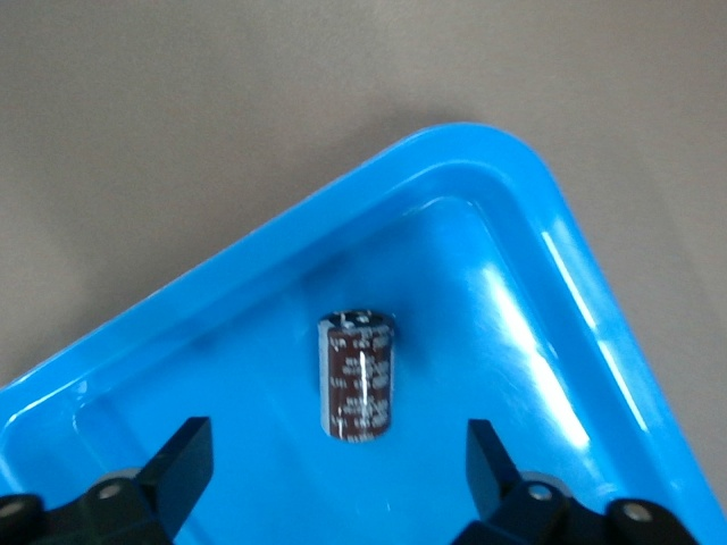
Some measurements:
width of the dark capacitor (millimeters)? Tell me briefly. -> Side to side, the width of the dark capacitor is about 27 mm.
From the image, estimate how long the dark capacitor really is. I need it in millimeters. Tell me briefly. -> The physical length of the dark capacitor comes to roughly 52 mm.
